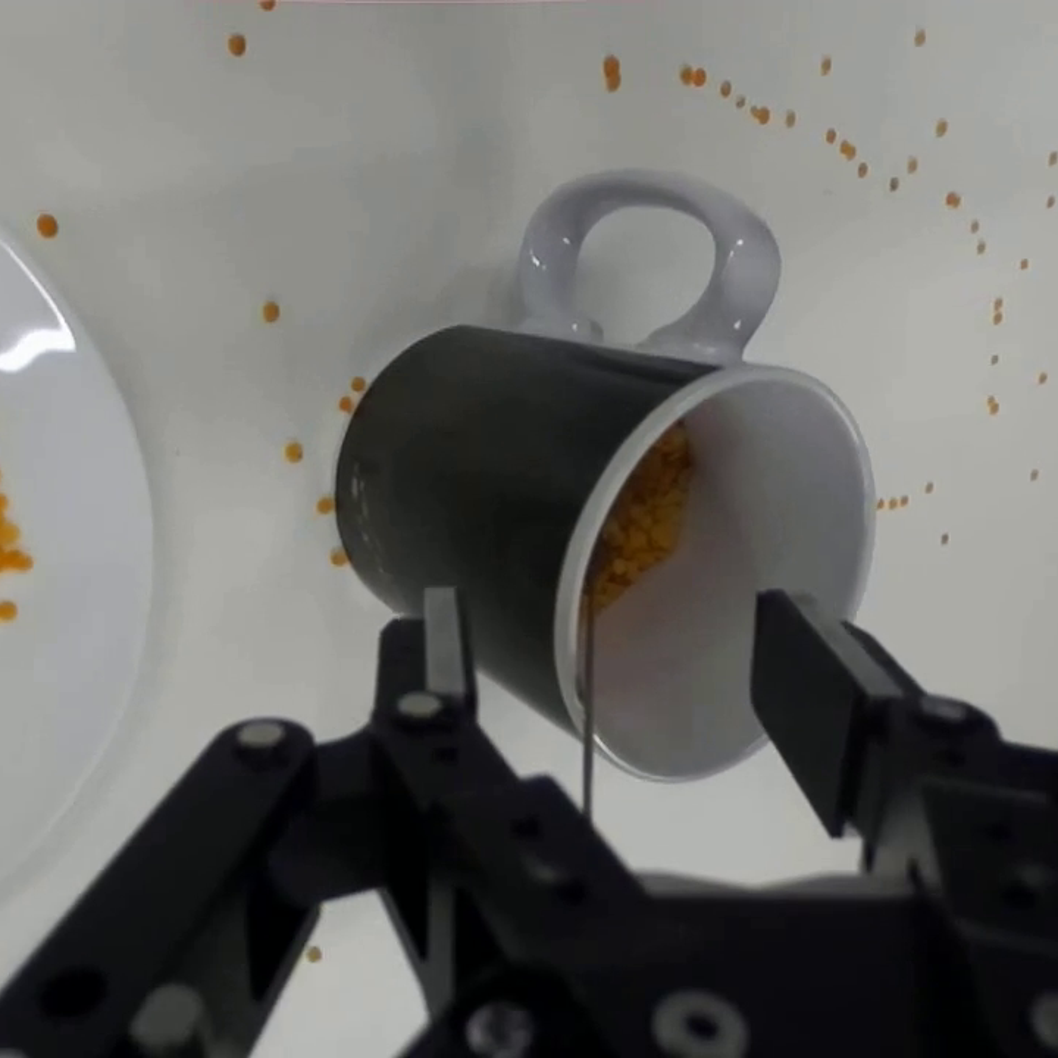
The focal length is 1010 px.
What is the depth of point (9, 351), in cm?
20.7
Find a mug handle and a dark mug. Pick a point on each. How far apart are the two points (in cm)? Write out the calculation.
Mug handle: at (717, 325), depth ~ 20.4 cm
Dark mug: at (509, 420), depth ~ 21.0 cm
Difference in the image plane ~ 4.6 cm
Depth difference = 21.0 - 20.4 = 0.6 cm
Distance = sqrt(difference in the image plane**2 + depth difference**2) = sqrt(4.6**2 + 0.6**2) = 4.6 cm
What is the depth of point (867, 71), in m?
0.32
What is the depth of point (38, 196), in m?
0.21
